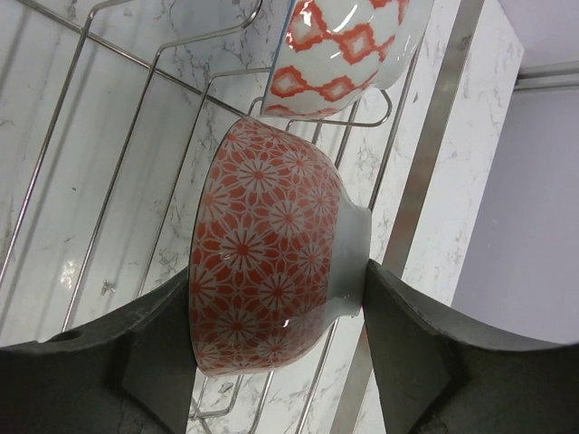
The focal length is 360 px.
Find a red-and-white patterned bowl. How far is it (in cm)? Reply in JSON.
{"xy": [336, 42], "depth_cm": 13.5}
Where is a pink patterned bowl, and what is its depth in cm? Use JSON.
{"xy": [280, 249], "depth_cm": 11.1}
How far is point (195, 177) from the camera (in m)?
0.23
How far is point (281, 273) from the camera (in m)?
0.11
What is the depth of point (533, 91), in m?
0.55
